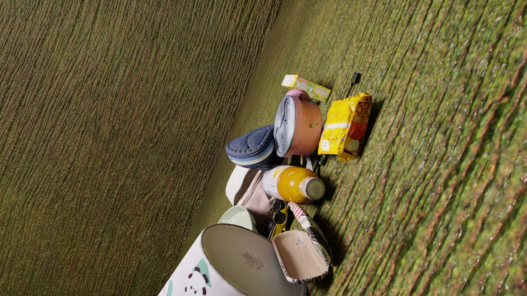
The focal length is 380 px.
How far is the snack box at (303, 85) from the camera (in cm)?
88.9
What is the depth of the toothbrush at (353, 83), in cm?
70.1
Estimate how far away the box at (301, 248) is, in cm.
57.8
